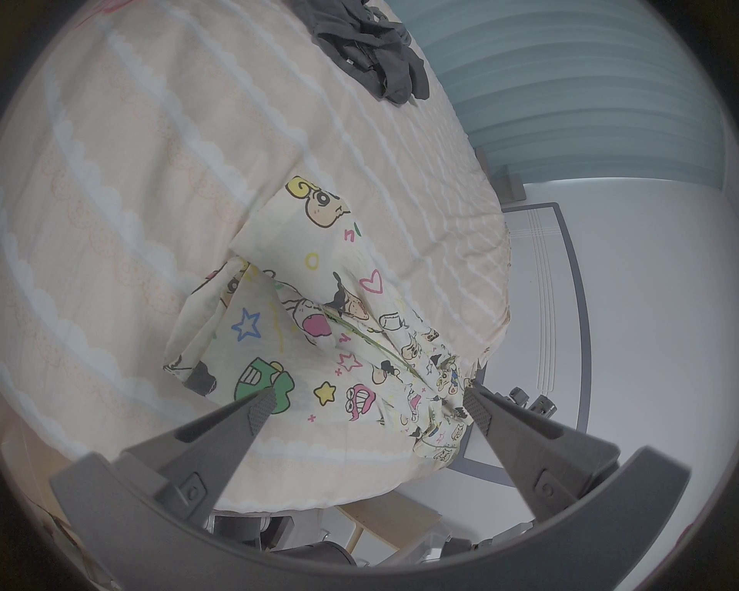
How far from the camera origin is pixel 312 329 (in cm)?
14.8

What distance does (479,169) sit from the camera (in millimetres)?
833

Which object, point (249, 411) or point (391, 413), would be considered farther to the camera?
point (391, 413)

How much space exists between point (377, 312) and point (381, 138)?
0.852 feet

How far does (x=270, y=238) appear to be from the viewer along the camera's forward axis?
10.7 cm

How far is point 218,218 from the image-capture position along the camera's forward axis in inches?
4.50

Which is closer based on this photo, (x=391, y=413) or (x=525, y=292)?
(x=391, y=413)

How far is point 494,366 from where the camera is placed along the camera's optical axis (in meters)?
0.71

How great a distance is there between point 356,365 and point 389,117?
390mm

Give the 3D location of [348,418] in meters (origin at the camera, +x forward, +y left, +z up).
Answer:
(0.188, 0.020, -0.127)

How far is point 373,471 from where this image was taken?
0.770 feet

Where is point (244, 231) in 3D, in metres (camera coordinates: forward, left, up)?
(0.099, 0.070, 0.036)

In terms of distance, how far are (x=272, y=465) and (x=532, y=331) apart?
94.4 cm

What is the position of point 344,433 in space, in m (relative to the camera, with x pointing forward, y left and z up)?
(0.193, 0.026, -0.153)

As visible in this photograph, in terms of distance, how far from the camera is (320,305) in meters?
0.16

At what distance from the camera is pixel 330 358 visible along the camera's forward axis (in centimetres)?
17.4

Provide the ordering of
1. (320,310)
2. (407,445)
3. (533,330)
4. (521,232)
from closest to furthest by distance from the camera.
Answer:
(320,310), (407,445), (533,330), (521,232)

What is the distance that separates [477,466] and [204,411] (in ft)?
2.79

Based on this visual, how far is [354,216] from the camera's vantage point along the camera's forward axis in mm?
213

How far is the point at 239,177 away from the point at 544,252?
1229mm

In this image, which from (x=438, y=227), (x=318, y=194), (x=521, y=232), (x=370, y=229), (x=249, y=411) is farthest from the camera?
(x=521, y=232)

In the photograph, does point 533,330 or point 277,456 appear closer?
point 277,456

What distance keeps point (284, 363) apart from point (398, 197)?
267 millimetres
